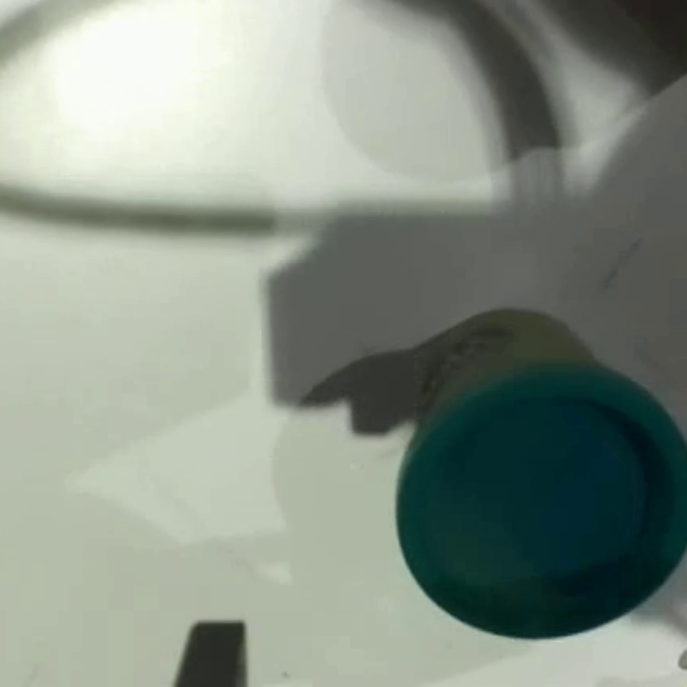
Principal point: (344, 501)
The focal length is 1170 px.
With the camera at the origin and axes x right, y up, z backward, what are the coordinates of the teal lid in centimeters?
(3.5, 0.1, -19.9)
